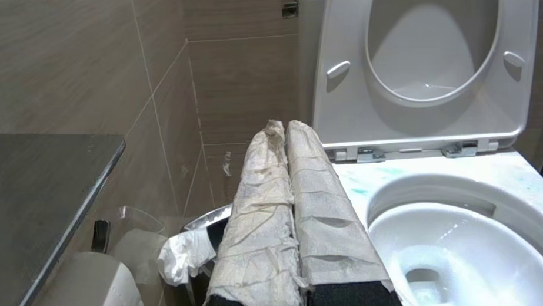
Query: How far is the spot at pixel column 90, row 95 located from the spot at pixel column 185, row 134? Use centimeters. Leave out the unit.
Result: 48.6
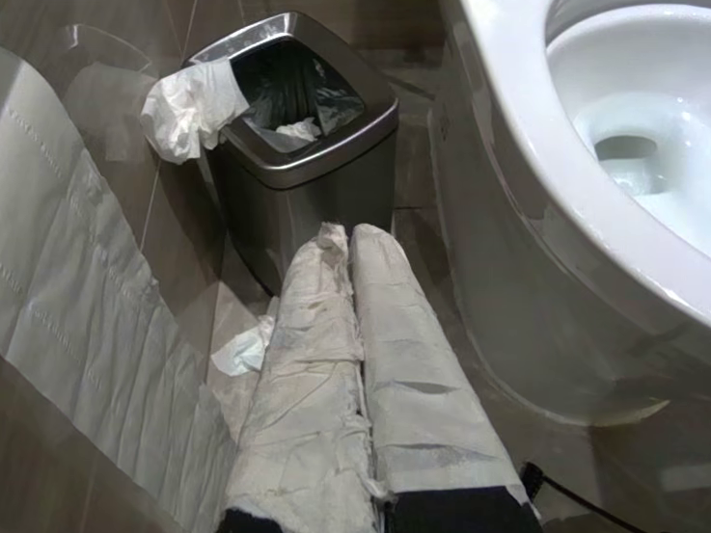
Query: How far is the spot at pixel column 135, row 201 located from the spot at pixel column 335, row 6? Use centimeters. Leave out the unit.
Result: 68.3
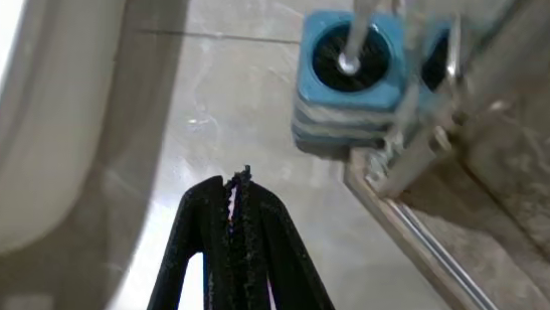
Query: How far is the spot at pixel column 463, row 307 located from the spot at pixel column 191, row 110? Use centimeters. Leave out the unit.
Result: 41.1
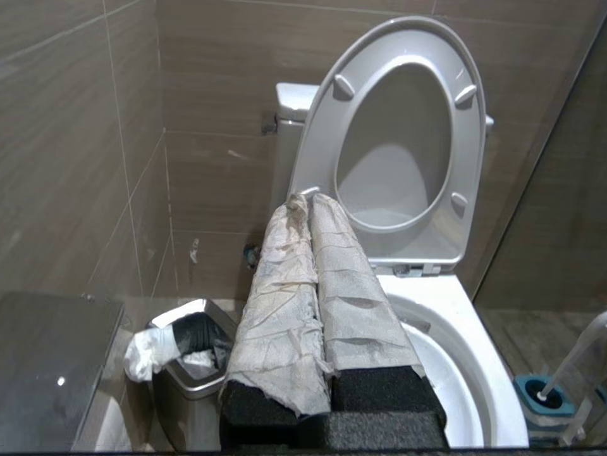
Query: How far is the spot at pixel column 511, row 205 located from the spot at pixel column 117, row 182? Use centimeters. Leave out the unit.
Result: 108.9
